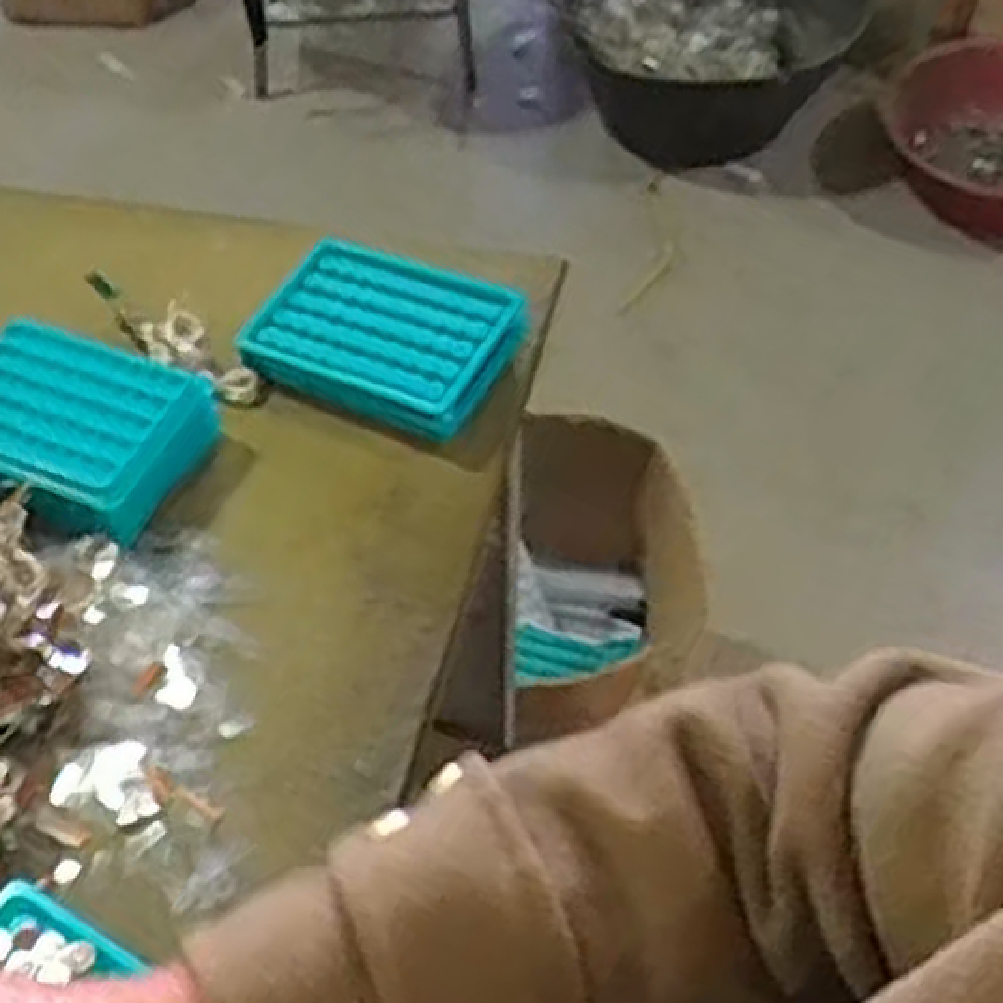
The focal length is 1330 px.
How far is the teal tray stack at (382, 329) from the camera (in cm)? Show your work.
Edges: (271, 294), (500, 378)
Physical size ≈ 13.2 cm
Apparent size = √((500 - 271)² + (378 - 294)²) = 244 px
Distance = focal length × physical size / apparent size = 1330 × 13.2 / 244 = 72.0 cm
